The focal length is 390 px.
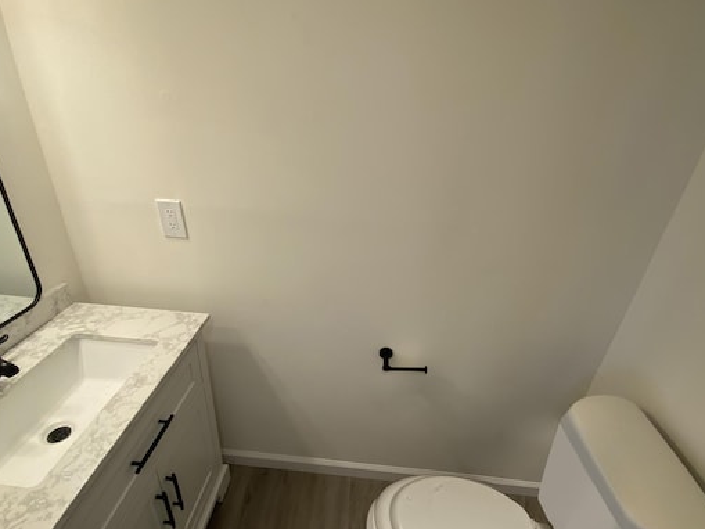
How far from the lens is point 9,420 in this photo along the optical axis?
3.17 feet

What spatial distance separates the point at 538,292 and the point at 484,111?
0.57 m

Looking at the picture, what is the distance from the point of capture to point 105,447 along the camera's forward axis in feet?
2.67

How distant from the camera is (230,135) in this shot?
3.62 ft

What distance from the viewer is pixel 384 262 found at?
1228mm

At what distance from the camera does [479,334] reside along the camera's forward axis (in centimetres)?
131

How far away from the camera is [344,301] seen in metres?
1.30

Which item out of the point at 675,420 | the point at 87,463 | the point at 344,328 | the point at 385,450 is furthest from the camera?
the point at 385,450

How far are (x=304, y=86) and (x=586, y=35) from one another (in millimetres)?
683

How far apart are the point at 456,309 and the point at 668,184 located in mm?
650

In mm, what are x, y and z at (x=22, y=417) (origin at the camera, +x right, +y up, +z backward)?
(-871, -404, -1006)

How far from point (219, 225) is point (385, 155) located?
55cm

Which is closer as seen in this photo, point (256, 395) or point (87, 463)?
point (87, 463)

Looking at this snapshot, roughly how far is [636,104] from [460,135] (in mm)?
416

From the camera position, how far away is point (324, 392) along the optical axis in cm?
149

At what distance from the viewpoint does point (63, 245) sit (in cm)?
127

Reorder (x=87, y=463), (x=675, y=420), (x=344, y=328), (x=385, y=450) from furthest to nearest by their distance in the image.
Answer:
1. (x=385, y=450)
2. (x=344, y=328)
3. (x=675, y=420)
4. (x=87, y=463)

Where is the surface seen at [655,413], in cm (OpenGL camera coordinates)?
(83, -41, -107)

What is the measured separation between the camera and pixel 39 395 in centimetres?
106

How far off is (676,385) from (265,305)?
1198mm

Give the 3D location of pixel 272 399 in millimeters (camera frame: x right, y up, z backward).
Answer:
(-320, -537, -1528)

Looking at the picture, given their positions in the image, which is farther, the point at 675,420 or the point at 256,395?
the point at 256,395

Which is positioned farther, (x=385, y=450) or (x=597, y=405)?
(x=385, y=450)
